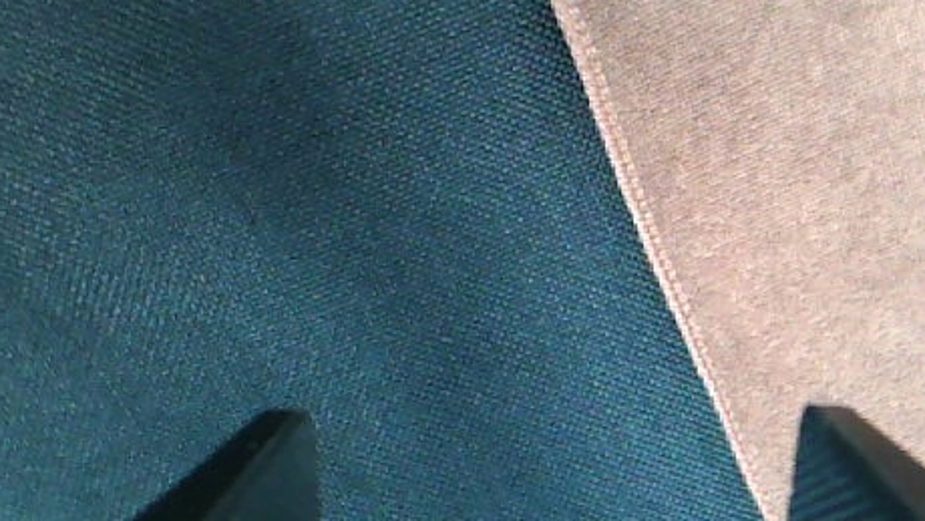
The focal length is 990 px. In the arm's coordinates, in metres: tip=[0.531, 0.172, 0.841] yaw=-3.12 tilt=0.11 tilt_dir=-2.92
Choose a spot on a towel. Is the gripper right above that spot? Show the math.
Towel: at (919, 83)
Where the gripper would land: (491, 200)
Error right in the picture ~ 0.098 m
Error up in the picture ~ 0.026 m
Picture right, in the arm's axes = (cos(yaw), sin(yaw)) = (cos(-3.12), sin(-3.12)) = (-1.000, -0.022)
Picture up, in the arm's axes = (-sin(yaw), cos(yaw)) = (0.022, -1.000)
Move = error right * picture right + error up * picture up = 0.098 * (-1.000, -0.022) + 0.026 * (0.022, -1.000) = (-0.097, -0.028) m
Goal = tip + move = (0.531, 0.172) + (-0.097, -0.028) = (0.434, 0.144) m
Distance to move = sqrt((-0.097)**2 + (-0.028)**2) = 0.101 m
Lined up (within 0.02 m)? 0.101 >= 0.02, so no
